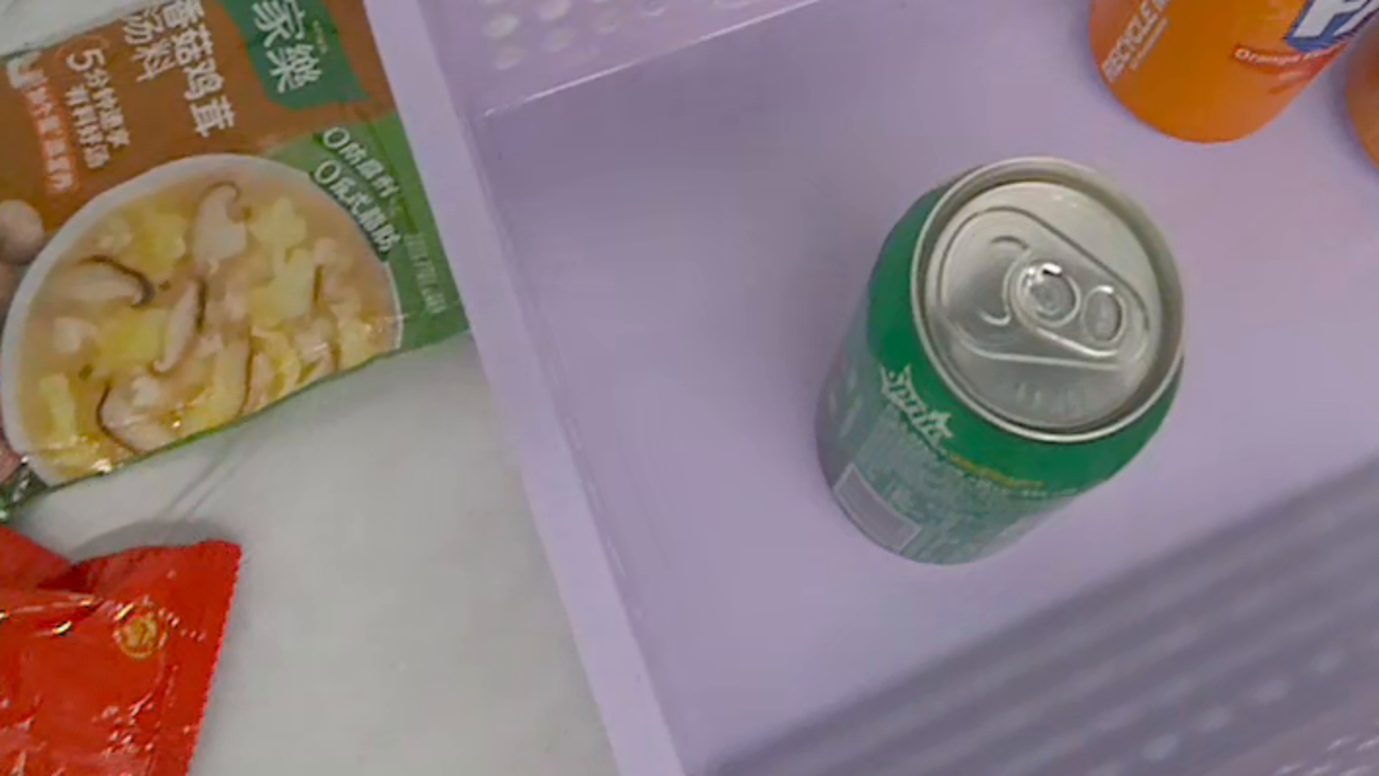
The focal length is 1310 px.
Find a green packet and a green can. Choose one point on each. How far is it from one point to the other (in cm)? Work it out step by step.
Green packet: pixel (151, 202), depth ≈ 34.5 cm
Green can: pixel (997, 397), depth ≈ 24.6 cm
Gap across the image ≈ 20.6 cm
Depth gap = 34.5 - 24.6 = 9.9 cm
Straight-line distance = sqrt(gap across the image^2 + depth gap^2) = sqrt(20.6^2 + 9.9^2) = 22.9 cm
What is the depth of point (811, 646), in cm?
33.2
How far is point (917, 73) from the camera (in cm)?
38.5
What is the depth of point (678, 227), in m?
0.363
